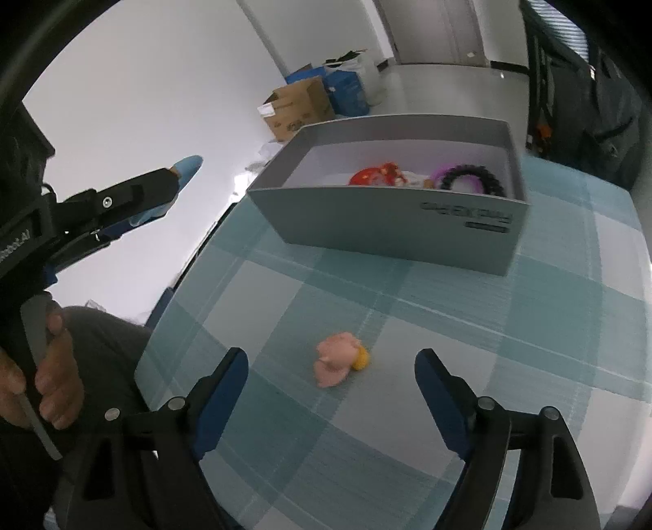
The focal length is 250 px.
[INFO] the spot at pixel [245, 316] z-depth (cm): 19.4
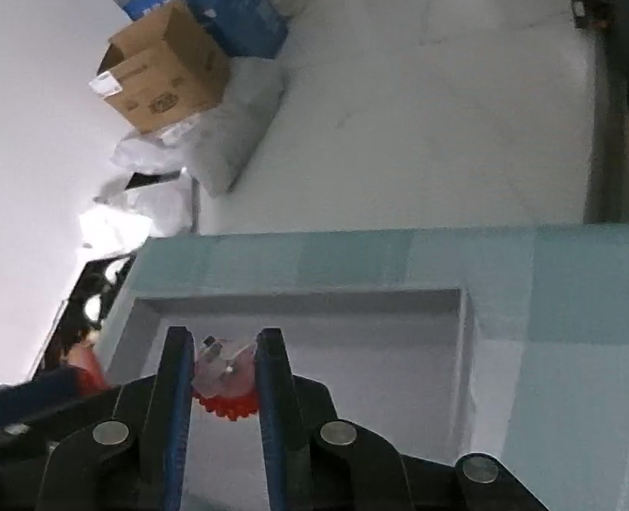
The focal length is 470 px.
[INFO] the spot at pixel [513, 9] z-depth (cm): 93.4
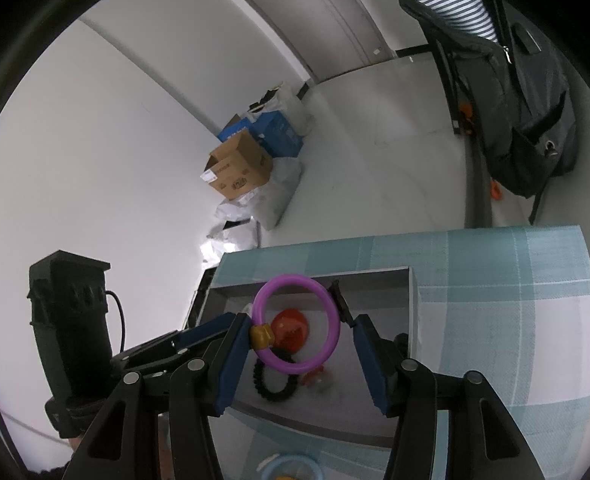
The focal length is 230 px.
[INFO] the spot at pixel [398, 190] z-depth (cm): 75.7
